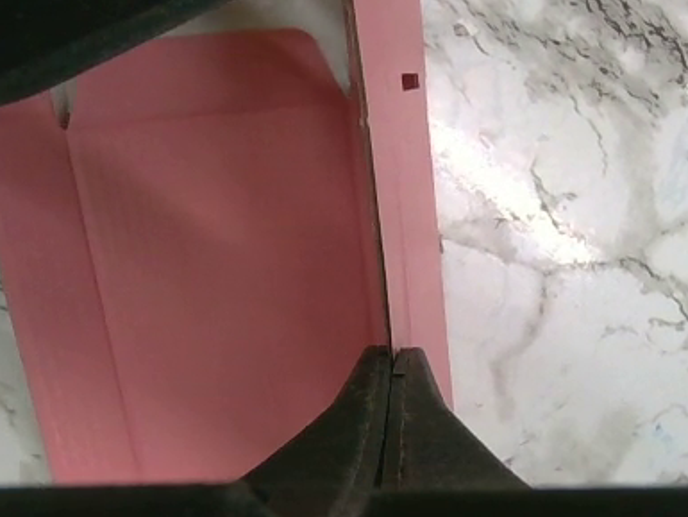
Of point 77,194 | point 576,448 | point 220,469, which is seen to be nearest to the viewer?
point 77,194

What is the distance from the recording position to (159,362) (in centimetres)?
22.5

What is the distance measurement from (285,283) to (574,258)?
3.94 inches

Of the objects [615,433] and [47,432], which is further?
[615,433]

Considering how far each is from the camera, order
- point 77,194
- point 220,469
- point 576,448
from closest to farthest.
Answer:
point 77,194 → point 220,469 → point 576,448

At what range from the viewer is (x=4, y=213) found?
0.208 metres

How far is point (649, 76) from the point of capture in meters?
0.228

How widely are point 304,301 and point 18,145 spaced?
0.303 ft

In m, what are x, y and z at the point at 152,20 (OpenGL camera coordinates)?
(-0.024, 0.030, -0.092)

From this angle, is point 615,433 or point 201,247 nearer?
point 201,247

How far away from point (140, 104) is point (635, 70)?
6.21 inches

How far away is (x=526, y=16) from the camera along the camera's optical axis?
218mm

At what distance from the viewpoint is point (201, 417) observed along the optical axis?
0.757 feet

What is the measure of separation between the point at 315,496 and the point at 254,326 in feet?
0.507

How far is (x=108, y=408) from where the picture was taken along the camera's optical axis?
0.225m

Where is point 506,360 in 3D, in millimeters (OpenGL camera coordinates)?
(58, -36, -244)

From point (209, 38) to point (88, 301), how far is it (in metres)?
0.085

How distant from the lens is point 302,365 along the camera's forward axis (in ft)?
0.763

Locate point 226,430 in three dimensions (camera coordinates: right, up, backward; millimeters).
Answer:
(-38, -56, -233)

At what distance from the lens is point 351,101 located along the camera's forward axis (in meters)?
0.217

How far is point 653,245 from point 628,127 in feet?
0.145

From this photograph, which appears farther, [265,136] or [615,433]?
[615,433]

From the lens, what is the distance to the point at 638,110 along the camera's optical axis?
230 millimetres
